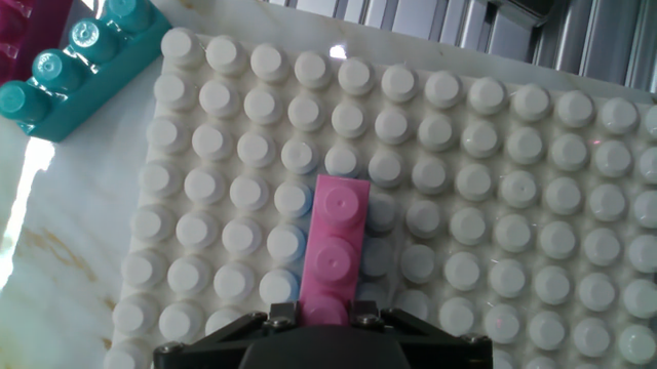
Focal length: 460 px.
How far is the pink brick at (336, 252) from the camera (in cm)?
25.9
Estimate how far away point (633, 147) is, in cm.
33.6
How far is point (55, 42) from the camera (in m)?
0.36
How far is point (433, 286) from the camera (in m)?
0.33
